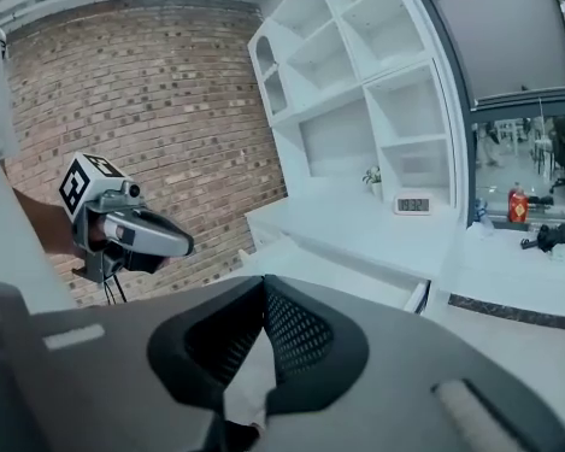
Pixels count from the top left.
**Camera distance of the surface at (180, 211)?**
around 102.6 cm

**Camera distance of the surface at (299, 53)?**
around 70.7 cm

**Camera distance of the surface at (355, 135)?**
around 99.1 cm

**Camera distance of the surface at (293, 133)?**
around 121.2 cm

